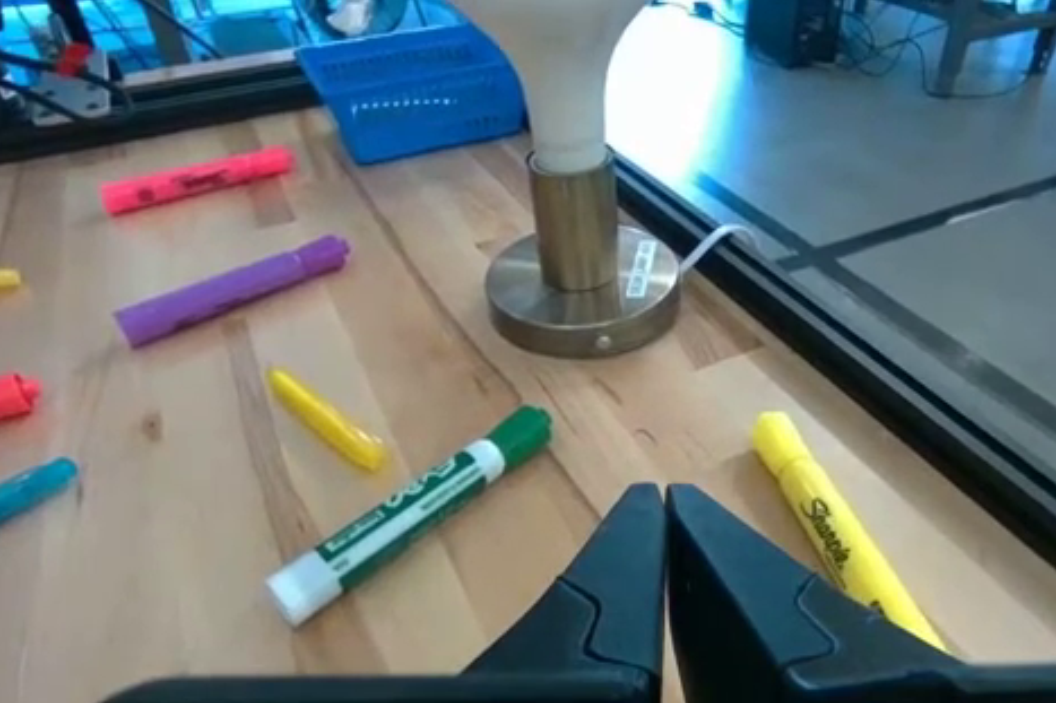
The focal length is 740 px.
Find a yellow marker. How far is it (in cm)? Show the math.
Pixel: (846, 539)
Endpoints: (819, 557), (864, 526)
Size in pixels = sqrt((864 - 819)**2 + (557 - 526)**2) = 55 px
True size ~ 1.9 cm
Distance from the camera = focal length * true size / size in pixels = 740 * 1.9 / 55 = 25.6 cm
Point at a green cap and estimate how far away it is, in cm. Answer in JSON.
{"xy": [521, 437], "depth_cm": 29.1}
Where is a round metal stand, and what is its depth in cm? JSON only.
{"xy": [575, 267], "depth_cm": 35.1}
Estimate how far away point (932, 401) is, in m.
0.301
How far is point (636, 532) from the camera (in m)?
0.086
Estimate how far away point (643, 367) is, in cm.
34.5
